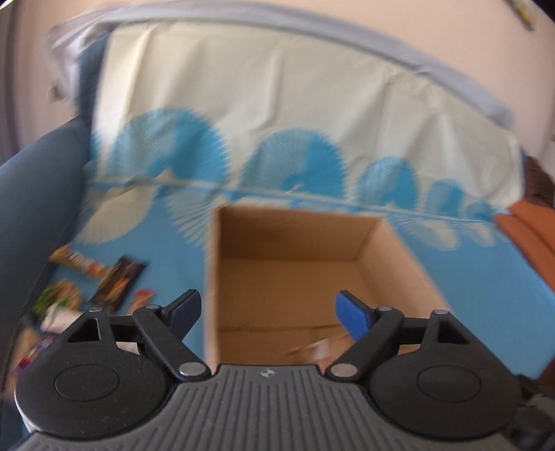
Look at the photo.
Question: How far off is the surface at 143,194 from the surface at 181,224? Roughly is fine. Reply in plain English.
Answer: 10 centimeters

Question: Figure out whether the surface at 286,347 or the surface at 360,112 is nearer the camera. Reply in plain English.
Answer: The surface at 286,347 is closer.

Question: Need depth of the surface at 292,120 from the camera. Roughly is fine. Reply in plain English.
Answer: That's 54 centimeters.

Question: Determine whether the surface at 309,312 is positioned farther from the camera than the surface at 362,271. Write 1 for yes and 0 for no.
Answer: 0

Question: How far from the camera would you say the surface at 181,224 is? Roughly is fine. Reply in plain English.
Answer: Looks like 48 centimeters.

